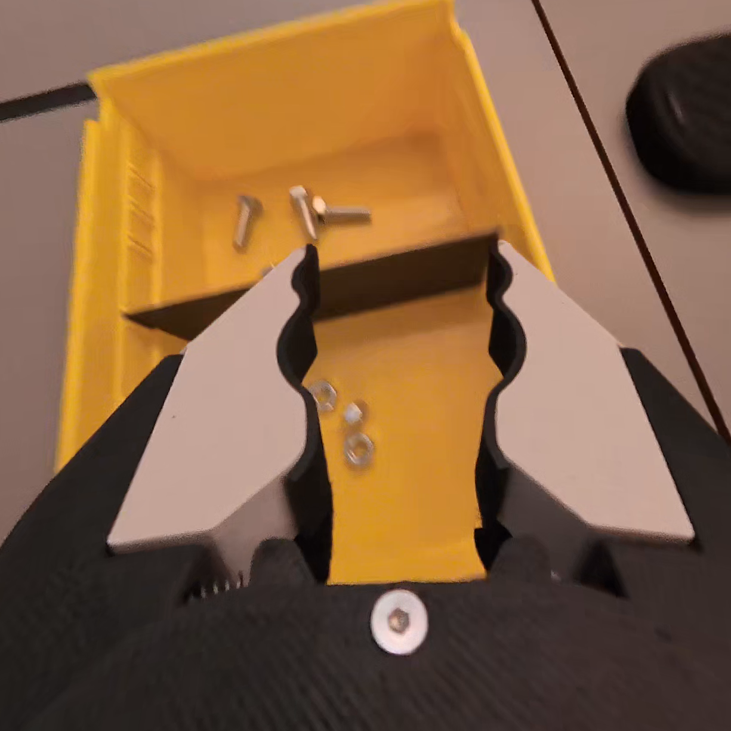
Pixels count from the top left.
Give the depth of the yellow bin at (x=268, y=62) relative to the camera. In mm, please. Format: JSON -> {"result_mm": 264}
What's the depth to the spot at pixel (x=61, y=271) in mm? Format: JSON -> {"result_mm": 365}
Which one is closer to the lens, the spot at pixel (x=70, y=277) or the spot at pixel (x=234, y=323), in this image? Format: JSON -> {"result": "spot at pixel (x=234, y=323)"}
